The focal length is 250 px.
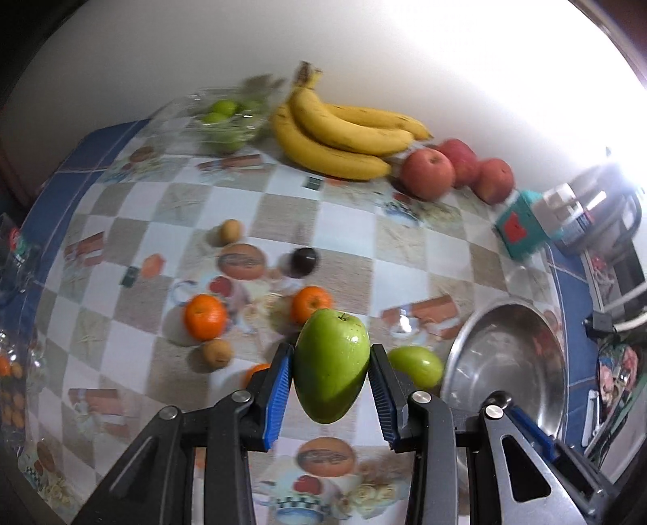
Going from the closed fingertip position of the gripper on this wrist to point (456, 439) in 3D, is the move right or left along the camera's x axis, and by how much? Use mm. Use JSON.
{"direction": "right", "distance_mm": 43}

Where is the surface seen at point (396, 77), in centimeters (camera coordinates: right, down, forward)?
(10.5, -31.6, 26.9)

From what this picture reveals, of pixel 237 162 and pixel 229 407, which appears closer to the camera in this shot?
pixel 229 407

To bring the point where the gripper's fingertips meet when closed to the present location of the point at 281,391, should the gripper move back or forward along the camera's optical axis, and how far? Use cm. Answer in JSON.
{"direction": "back", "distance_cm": 4.1}

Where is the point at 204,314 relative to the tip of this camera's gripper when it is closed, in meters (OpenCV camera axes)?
(-0.099, -0.010, 0.051)

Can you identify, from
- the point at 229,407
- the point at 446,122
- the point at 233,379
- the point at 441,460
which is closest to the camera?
the point at 441,460

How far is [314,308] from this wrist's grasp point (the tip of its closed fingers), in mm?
74

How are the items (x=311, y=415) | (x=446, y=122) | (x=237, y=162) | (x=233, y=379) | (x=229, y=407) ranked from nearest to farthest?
(x=229, y=407) < (x=311, y=415) < (x=233, y=379) < (x=237, y=162) < (x=446, y=122)

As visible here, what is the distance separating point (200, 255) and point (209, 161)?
15.6 centimetres

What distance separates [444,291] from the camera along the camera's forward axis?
0.850ft

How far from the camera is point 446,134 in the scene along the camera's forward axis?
0.332m

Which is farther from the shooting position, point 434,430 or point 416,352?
point 416,352

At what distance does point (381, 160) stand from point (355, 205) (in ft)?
0.249

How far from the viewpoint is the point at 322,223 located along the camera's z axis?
26.7cm

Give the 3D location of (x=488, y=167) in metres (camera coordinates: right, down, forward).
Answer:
(0.258, -0.187, 0.304)

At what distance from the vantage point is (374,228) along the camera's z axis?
274 mm

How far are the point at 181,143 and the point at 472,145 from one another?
0.491 metres

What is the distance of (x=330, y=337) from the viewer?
0.340 ft

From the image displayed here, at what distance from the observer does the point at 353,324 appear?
0.110 metres

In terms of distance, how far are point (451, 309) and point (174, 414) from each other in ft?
0.878

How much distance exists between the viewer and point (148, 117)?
33.0 cm

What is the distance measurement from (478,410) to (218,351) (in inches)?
10.56

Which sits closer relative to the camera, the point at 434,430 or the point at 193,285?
the point at 434,430

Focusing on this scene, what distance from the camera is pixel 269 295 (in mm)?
231

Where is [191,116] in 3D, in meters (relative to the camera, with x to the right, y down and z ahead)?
(-0.237, -0.293, 0.309)

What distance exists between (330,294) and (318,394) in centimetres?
14.2

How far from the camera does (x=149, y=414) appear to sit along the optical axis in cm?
16.5
